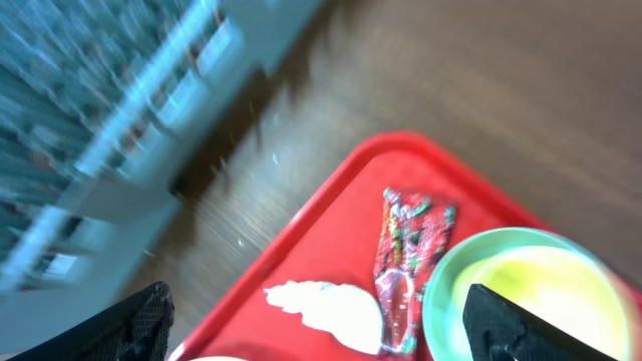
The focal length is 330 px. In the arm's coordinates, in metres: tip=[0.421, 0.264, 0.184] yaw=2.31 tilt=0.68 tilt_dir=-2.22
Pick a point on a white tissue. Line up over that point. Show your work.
White tissue: pixel (339, 310)
Spot straight below the gripper: (350, 272)
Offset right in the picture: about -0.008 m
Offset up in the picture: about -0.028 m
Picture right, in the arm's axes = (cos(yaw), sin(yaw)) = (cos(2.31), sin(2.31)) = (-0.674, 0.739)
Picture up, in the arm's axes = (-sin(yaw), cos(yaw)) = (-0.739, -0.674)
Move = offset right * picture right + offset up * picture up = -0.008 * (-0.674, 0.739) + (-0.028) * (-0.739, -0.674) = (0.026, 0.013) m
Goal = tip + move = (0.421, 0.264) + (0.026, 0.013) = (0.447, 0.277) m
Distance to move = sqrt(0.026^2 + 0.013^2) = 0.029 m
Lined up already (within 0.02 m)? 0.029 >= 0.02, so no
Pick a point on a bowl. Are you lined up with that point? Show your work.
Bowl: pixel (477, 261)
Spot straight below the gripper: (350, 272)
Offset right in the picture: about 0.090 m
Offset up in the picture: about 0.010 m
Picture right, in the arm's axes = (cos(yaw), sin(yaw)) = (cos(2.31), sin(2.31)) = (-0.674, 0.739)
Picture up, in the arm's axes = (-sin(yaw), cos(yaw)) = (-0.739, -0.674)
Move = offset right * picture right + offset up * picture up = 0.090 * (-0.674, 0.739) + 0.010 * (-0.739, -0.674) = (-0.068, 0.060) m
Goal = tip + move = (0.421, 0.264) + (-0.068, 0.060) = (0.353, 0.324) m
Distance to move = sqrt((-0.068)^2 + 0.060^2) = 0.091 m
Lined up (within 0.02 m)? 0.091 >= 0.02, so no
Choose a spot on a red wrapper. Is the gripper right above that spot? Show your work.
Red wrapper: pixel (417, 212)
Spot straight below the gripper: (350, 272)
Offset right in the picture: about 0.058 m
Offset up in the picture: about 0.050 m
Picture right, in the arm's axes = (cos(yaw), sin(yaw)) = (cos(2.31), sin(2.31)) = (-0.674, 0.739)
Picture up, in the arm's axes = (-sin(yaw), cos(yaw)) = (-0.739, -0.674)
Move = offset right * picture right + offset up * picture up = 0.058 * (-0.674, 0.739) + 0.050 * (-0.739, -0.674) = (-0.076, 0.009) m
Goal = tip + move = (0.421, 0.264) + (-0.076, 0.009) = (0.345, 0.273) m
Distance to move = sqrt((-0.076)^2 + 0.009^2) = 0.077 m
Lined up (within 0.02 m)? 0.077 >= 0.02, so no
